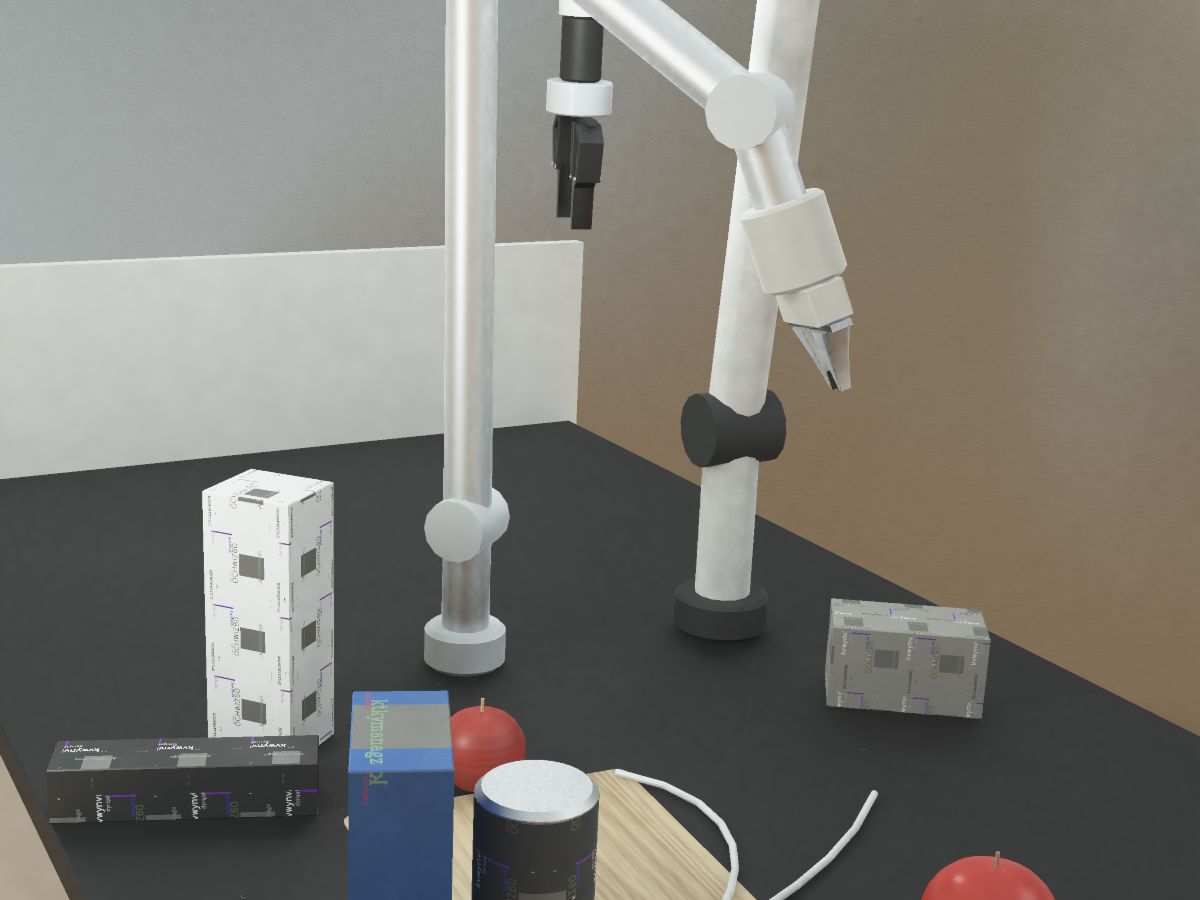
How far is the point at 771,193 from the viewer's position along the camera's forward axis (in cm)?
120.2

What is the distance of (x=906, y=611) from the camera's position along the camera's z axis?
1.392 m

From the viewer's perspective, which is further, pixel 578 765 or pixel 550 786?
pixel 578 765

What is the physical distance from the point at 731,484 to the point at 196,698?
1.617 ft

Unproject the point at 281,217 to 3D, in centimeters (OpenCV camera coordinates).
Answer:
(-89.2, -65.1, 462.9)

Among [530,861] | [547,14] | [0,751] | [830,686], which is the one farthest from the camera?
[547,14]

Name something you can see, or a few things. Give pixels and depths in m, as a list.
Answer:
- box (183, 778): 1.134 m

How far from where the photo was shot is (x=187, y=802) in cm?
113.9

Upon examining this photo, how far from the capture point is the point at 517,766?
998 millimetres

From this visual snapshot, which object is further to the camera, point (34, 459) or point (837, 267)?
point (34, 459)

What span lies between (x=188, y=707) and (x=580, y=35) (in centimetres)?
78.1

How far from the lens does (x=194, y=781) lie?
1.136 meters

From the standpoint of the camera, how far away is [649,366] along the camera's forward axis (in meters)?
3.983

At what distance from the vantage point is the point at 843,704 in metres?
1.367

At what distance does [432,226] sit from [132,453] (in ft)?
7.997

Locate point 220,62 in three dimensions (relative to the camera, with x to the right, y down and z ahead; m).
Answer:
(-1.068, -1.090, 4.651)

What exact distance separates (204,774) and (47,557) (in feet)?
1.904

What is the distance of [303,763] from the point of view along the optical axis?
45.05 inches
